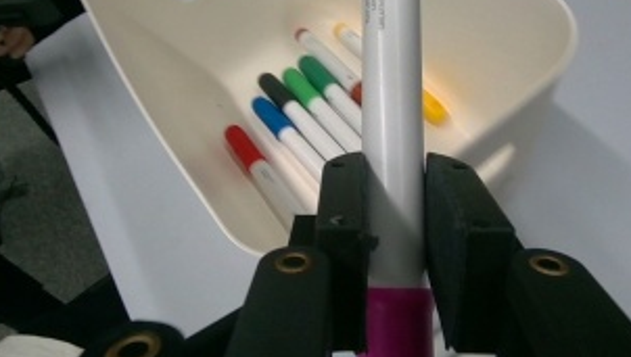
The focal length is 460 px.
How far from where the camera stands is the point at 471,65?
11.32 inches

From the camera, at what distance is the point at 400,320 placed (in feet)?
0.279

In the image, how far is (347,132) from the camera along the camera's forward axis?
13.28 inches

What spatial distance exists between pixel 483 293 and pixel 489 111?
25.6 cm

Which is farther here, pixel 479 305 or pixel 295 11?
pixel 295 11

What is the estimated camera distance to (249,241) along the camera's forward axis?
200 millimetres

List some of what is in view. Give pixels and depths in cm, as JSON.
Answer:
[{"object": "white bin", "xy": [535, 21], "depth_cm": 20.7}, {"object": "magenta marker", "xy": [391, 115], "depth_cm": 9.8}]

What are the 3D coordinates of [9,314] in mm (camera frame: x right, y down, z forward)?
(-369, 164, 585)

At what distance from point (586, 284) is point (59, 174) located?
1.521 m

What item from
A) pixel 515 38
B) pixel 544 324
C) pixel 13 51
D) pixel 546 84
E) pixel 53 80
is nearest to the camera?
pixel 544 324

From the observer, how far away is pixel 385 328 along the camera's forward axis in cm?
8.5

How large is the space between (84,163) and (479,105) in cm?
33.6

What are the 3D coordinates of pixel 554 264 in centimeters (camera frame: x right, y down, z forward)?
(3.5, 1.2, 6.4)

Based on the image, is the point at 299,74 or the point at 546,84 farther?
the point at 299,74

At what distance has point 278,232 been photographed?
307mm

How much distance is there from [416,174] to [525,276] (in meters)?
0.038

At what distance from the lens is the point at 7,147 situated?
1.467 metres

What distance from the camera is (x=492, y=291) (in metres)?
0.070
